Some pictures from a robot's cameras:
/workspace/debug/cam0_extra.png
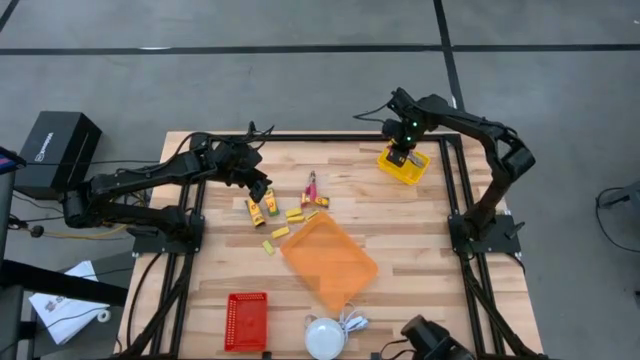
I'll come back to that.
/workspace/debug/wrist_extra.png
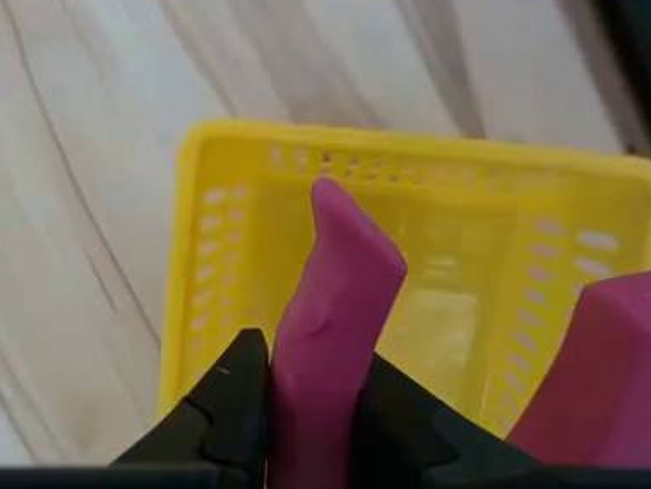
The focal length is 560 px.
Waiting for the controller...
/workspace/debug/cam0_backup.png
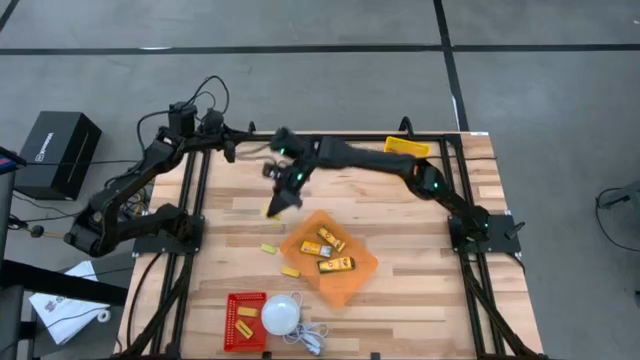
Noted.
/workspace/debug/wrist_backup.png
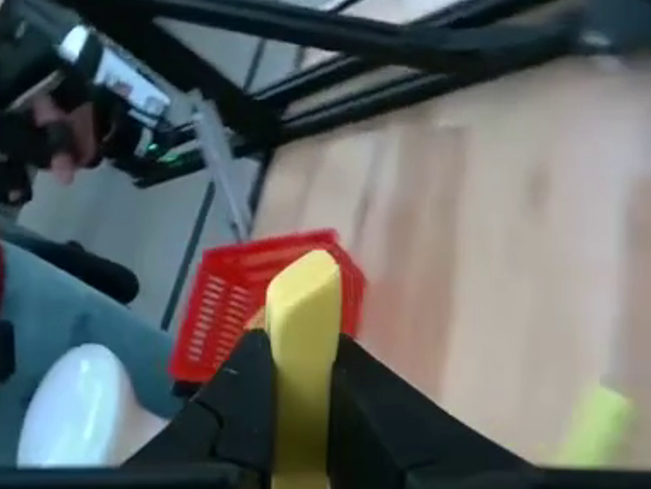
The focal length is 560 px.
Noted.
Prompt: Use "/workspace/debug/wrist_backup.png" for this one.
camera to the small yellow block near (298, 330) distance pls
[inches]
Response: 3.5 in

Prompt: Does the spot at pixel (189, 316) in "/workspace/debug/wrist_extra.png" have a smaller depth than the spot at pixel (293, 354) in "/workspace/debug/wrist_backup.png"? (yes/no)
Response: no

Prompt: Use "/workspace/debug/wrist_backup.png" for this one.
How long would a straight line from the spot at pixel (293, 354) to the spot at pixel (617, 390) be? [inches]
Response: 9.8 in

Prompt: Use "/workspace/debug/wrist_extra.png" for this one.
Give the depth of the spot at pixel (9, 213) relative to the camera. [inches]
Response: 7.4 in

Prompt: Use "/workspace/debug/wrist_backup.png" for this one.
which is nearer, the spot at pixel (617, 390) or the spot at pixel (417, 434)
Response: the spot at pixel (417, 434)

